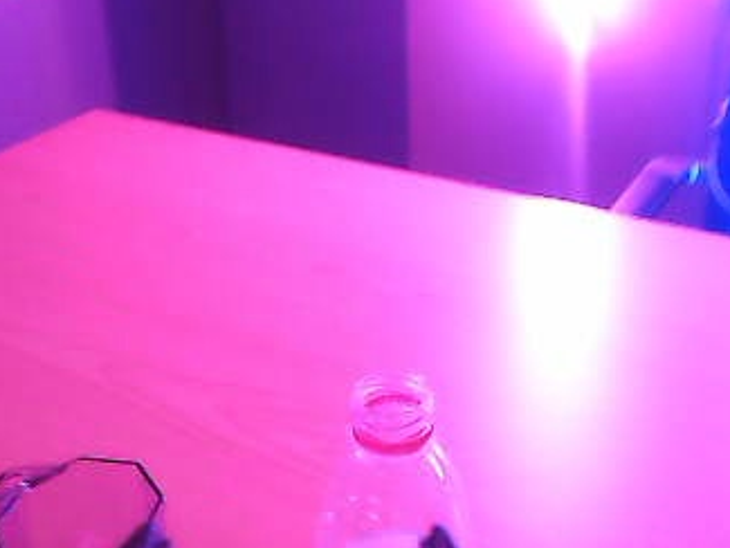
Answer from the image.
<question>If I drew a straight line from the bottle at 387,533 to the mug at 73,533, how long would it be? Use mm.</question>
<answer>Straight line: 224 mm.</answer>
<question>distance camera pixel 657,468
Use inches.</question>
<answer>26.6 in or so.</answer>
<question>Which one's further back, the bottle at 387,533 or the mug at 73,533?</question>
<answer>The mug, it's more distant.</answer>
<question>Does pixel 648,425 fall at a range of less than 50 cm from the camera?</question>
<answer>no</answer>
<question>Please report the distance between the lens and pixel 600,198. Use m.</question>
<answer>1.631 m.</answer>
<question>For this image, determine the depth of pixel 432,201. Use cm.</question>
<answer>Its depth is about 103.0 cm.</answer>
